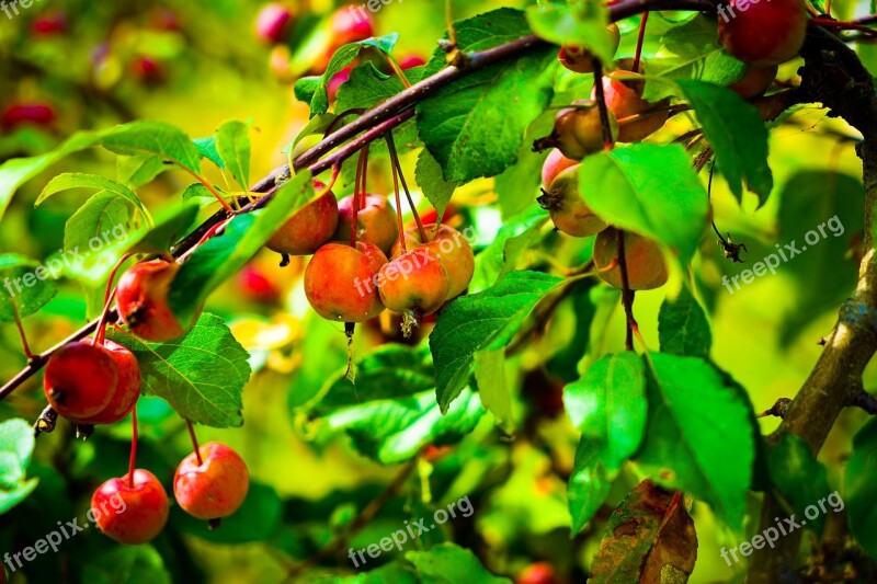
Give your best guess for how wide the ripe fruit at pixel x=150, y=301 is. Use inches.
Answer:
1.0
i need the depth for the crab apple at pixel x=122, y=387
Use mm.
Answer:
450
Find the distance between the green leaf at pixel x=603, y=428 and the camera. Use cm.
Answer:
40.4
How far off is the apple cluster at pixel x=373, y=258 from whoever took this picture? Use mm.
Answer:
457
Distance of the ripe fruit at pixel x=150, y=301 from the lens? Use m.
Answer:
0.404
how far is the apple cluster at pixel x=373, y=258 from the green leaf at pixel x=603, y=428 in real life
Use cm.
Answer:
10.3
